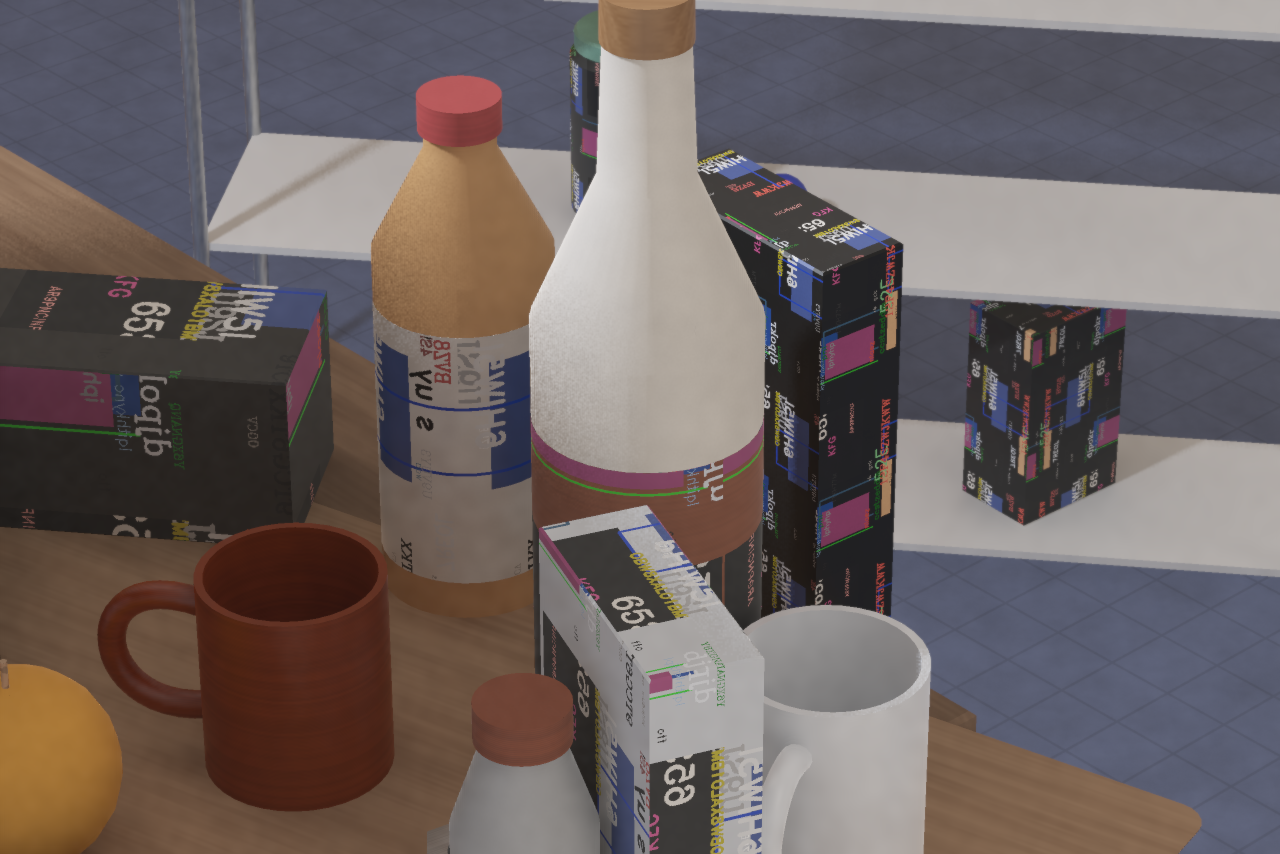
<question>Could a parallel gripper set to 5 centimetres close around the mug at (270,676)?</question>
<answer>No</answer>
